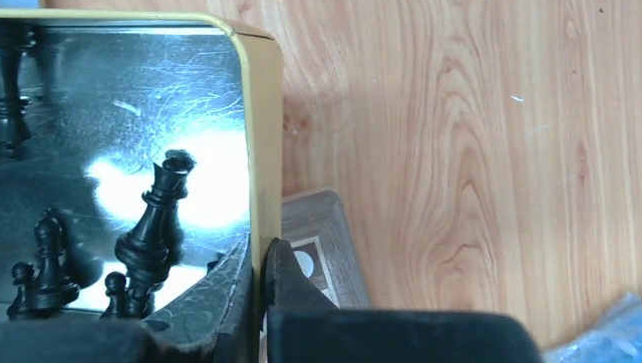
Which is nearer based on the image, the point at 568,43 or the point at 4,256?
the point at 4,256

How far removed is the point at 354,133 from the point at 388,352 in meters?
0.24

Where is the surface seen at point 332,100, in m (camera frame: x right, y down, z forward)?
(0.006, -0.050, 0.269)

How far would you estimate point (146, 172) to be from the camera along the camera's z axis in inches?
5.93

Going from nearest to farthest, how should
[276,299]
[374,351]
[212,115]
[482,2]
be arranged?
1. [374,351]
2. [276,299]
3. [212,115]
4. [482,2]

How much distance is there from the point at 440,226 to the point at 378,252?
0.04m

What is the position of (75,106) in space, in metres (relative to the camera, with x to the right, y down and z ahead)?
(-0.087, -0.027, 0.145)

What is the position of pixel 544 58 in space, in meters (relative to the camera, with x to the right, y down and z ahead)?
(0.131, -0.072, 0.268)

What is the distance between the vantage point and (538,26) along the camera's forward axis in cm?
26.6

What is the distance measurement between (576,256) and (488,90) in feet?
0.39

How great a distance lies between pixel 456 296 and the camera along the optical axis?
0.29 m

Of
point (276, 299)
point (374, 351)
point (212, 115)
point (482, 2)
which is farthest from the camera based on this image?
point (482, 2)

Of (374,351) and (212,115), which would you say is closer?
(374,351)

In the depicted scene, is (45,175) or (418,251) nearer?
(45,175)

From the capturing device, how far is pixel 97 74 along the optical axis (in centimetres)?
14.1

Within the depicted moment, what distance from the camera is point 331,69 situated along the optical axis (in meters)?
0.27

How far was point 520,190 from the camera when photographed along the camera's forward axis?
279 mm

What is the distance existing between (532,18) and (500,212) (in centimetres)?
11.6

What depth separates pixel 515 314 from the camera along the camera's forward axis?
11.45 inches

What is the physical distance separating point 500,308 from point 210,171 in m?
0.23

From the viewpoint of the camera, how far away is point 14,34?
0.13 m

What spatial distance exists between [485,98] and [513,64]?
0.082 feet

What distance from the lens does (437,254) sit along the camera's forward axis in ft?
0.93
